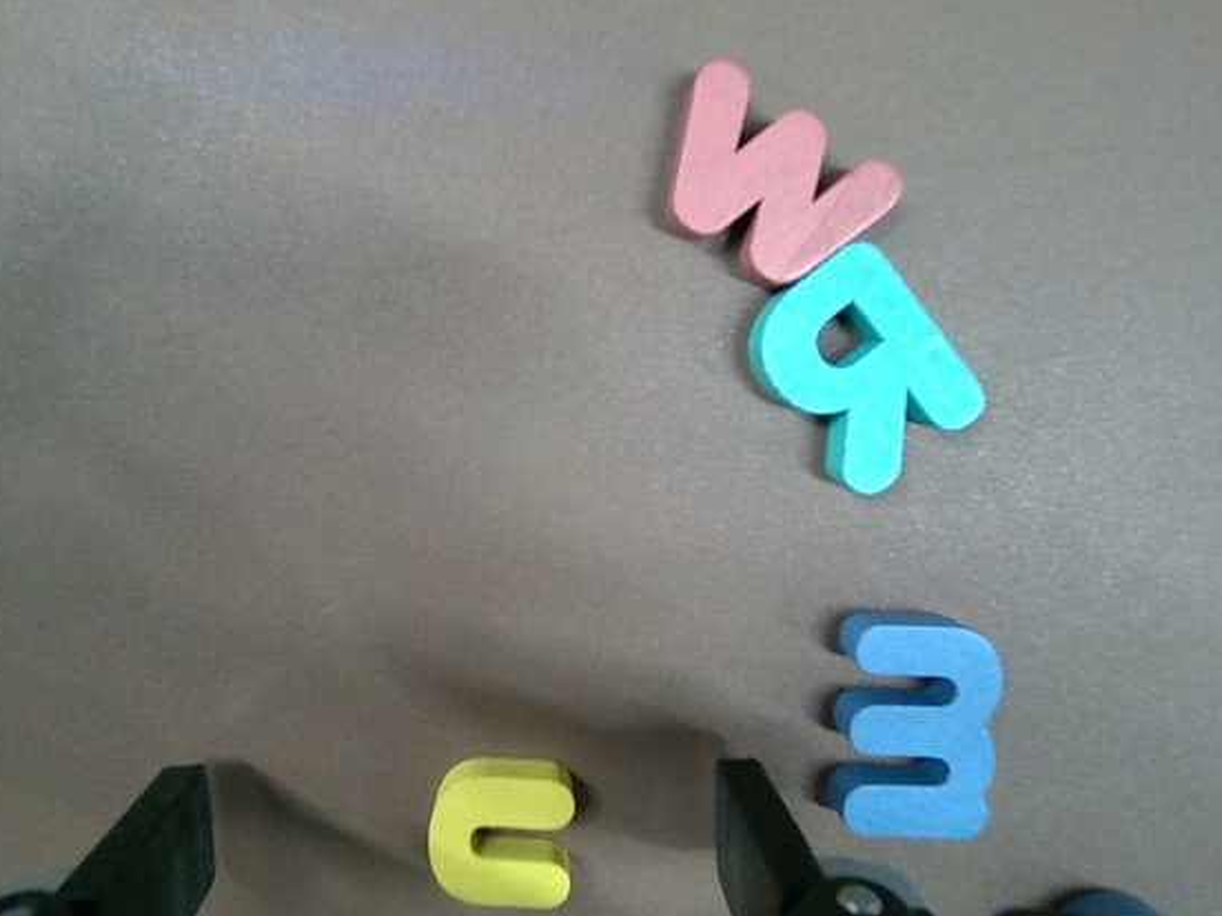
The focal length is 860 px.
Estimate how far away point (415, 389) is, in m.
0.14
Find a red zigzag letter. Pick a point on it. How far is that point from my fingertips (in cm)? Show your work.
Where the fingertips would meet: at (465, 772), depth: about 16.4 cm
Red zigzag letter: at (799, 225), depth: about 13.0 cm
Forward = object depth - fingertip depth = 13.0 - 16.4 = -3.4 cm
Right of the fingertips: about 5.3 cm
Down from the fingertips: about -9.6 cm
Total distance = sqrt(forward^2 + right^2 + down^2) = sqrt((-3.4)^2 + 5.3^2 + (-9.6)^2) = 11.5 cm
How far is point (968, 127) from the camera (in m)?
0.14
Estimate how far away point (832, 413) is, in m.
0.14
